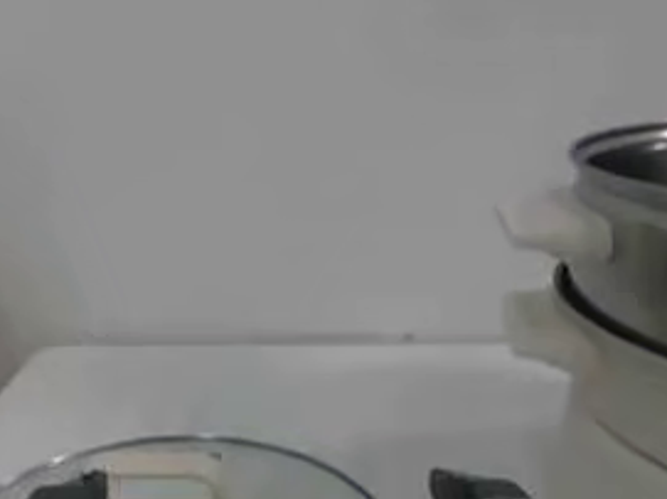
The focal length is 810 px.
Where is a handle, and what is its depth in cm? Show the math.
Pixel: (552, 227)
Opposite edges: (500, 223), (609, 223)
Apparent span = 609 - 500 = 109 px
Actual span ~ 4.9 cm
Distance from the camera = focal length * actual span / apparent span = 810 * 4.9 / 109 = 36.4 cm
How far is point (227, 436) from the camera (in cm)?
59.6
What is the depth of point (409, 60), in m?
0.68
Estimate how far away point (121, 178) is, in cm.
74.6
